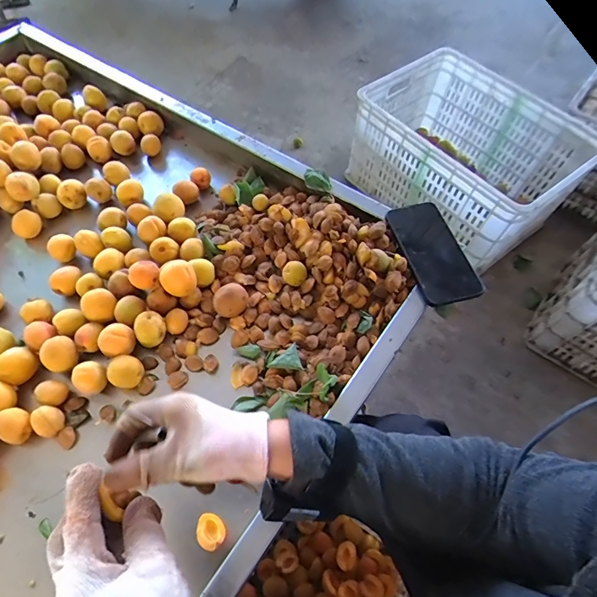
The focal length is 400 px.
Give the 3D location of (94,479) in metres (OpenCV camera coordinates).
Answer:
(-0.156, 0.138, 0.289)

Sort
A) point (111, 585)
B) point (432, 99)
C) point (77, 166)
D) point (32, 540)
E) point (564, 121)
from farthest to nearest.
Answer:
point (432, 99) → point (564, 121) → point (77, 166) → point (32, 540) → point (111, 585)

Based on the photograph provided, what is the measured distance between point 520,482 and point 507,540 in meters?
0.044

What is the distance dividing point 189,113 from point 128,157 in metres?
0.140

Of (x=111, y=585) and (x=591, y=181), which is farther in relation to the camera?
(x=591, y=181)

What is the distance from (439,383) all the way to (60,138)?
98.9 centimetres

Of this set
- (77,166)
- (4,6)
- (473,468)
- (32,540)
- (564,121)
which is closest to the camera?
(473,468)

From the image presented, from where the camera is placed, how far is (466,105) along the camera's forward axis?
1.279 m

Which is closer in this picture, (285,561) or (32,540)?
(32,540)

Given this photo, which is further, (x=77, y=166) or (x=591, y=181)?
(x=591, y=181)

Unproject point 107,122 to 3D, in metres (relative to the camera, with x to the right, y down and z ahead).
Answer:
(-0.361, -0.331, 0.728)

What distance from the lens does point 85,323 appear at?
531mm

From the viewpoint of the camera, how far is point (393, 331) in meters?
0.503

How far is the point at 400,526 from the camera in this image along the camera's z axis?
12.90 inches

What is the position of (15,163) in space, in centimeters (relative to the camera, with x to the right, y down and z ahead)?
(-48.2, -22.9, 64.7)

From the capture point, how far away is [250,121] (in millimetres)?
1463

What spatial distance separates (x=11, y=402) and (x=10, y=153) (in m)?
0.428

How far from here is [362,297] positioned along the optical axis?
21.60 inches

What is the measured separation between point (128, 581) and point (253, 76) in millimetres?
1674

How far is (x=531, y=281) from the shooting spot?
45.47 inches

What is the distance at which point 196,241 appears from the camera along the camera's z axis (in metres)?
0.589

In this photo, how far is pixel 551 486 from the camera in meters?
0.294

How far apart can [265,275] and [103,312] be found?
234mm
